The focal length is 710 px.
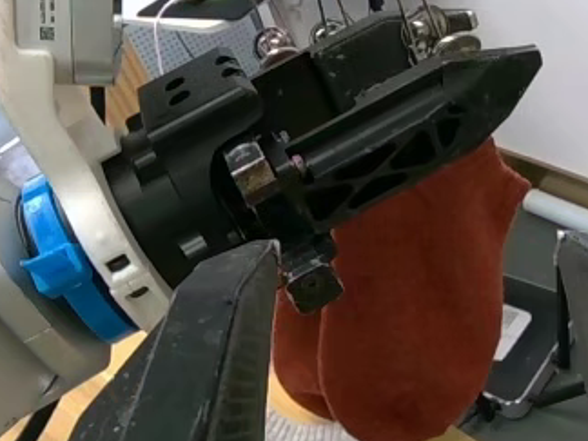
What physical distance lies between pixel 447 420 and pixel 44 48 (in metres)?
0.231

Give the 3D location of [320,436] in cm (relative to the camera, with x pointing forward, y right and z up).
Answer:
(37.9, 1.5, -11.3)

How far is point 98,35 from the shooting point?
16.8 cm

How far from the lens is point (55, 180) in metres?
0.177

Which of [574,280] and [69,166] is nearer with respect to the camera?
[574,280]

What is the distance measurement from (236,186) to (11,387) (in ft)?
0.279

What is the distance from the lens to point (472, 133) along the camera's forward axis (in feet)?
0.570

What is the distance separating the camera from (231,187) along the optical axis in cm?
17.9

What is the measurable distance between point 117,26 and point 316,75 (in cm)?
6.1

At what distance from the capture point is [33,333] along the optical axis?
0.192 m

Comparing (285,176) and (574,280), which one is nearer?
(574,280)

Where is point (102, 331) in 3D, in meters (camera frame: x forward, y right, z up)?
(0.198, -0.051, -0.029)

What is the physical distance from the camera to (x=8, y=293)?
184 mm

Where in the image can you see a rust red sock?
(412, 294)

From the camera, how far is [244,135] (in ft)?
0.582

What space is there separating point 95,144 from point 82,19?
0.031 meters

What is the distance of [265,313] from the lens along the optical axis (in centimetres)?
9.1
